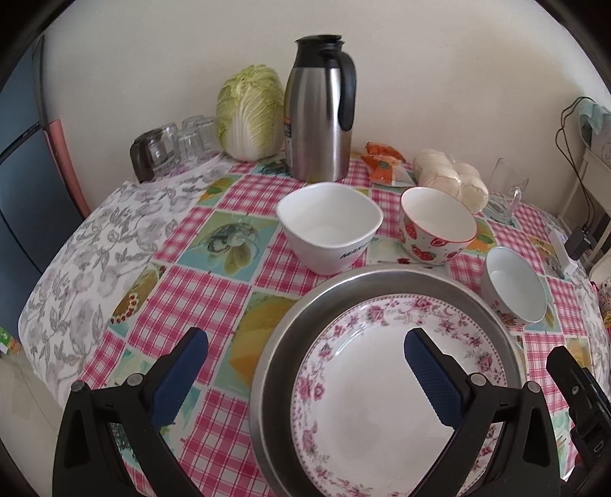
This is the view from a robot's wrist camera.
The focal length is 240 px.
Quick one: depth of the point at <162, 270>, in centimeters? 28.0 centimeters
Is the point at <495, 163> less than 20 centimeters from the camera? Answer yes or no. no
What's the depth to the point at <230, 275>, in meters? 0.276 meters
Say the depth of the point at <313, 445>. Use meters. 0.119 meters
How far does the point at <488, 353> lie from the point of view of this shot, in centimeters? 14.9 centimeters
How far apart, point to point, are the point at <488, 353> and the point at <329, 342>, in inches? 5.8 inches
